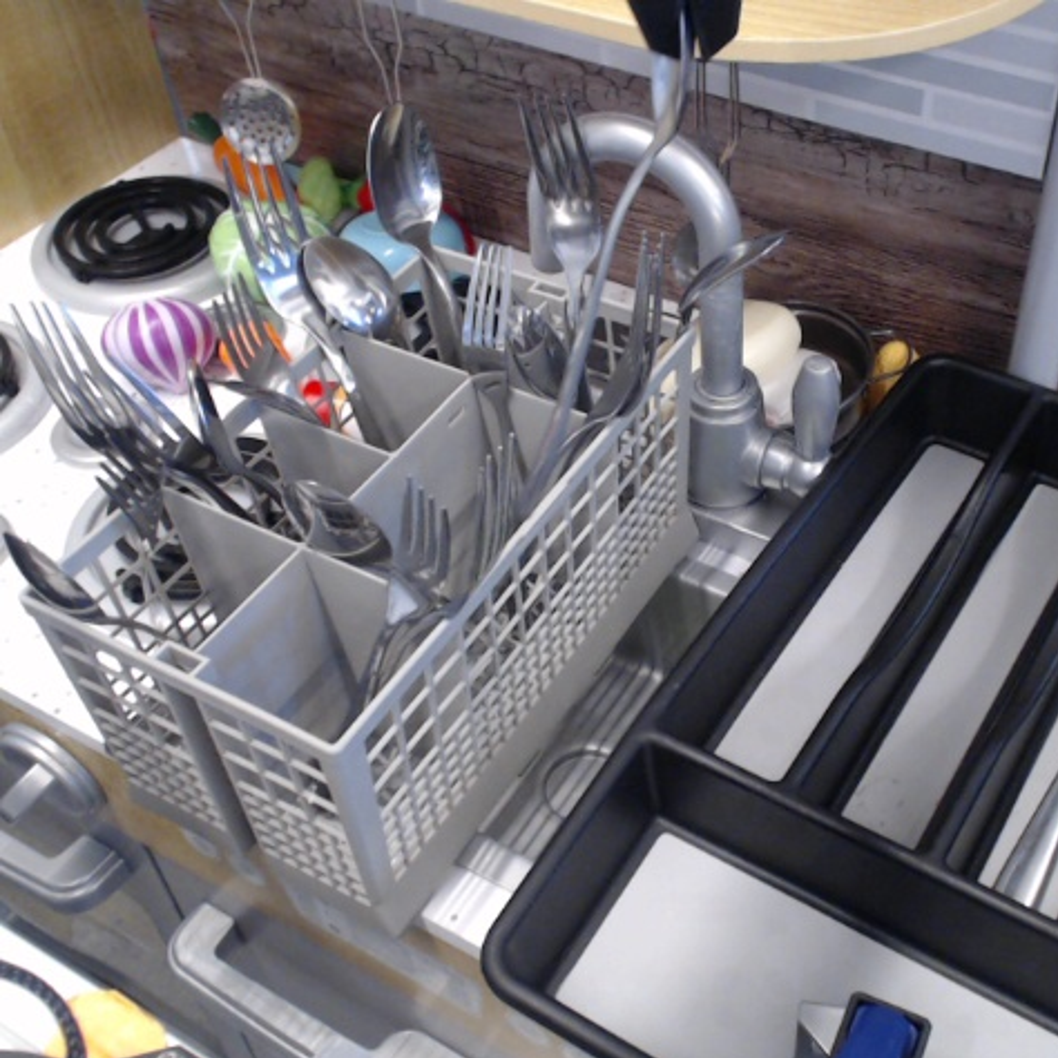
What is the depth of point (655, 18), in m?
0.38
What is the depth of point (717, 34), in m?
0.39
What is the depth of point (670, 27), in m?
0.38
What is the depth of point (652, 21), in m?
0.38
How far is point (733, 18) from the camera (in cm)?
38.0
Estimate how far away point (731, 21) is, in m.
0.38
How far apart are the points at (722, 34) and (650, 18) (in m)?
0.02
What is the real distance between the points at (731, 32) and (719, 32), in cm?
0.3
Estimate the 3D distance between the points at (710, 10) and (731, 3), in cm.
0.7
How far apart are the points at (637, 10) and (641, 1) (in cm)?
0.3
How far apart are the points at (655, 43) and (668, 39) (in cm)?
0.4
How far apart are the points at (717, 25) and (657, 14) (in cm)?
1.9
